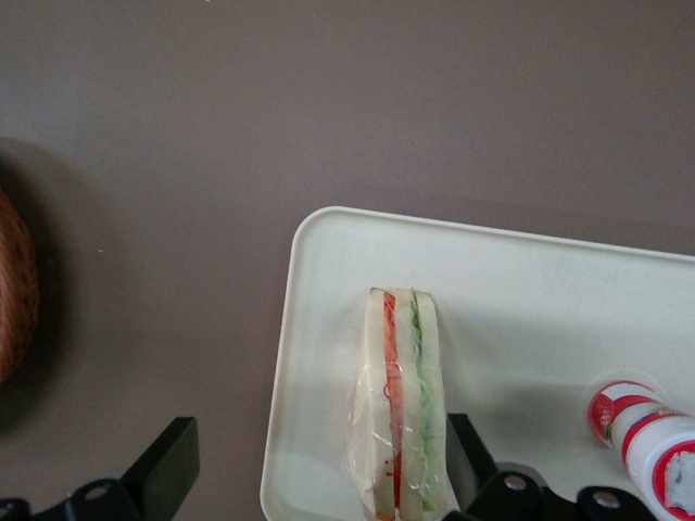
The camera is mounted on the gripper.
- the reddish-brown woven basket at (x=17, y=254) vertical offset from gripper line, tool frame: up 3.5 cm
- offset from gripper axis to the sandwich: right 3.9 cm, down 4.2 cm
- the reddish-brown woven basket camera range: 32.2 cm
- the sandwich depth: 23.3 cm
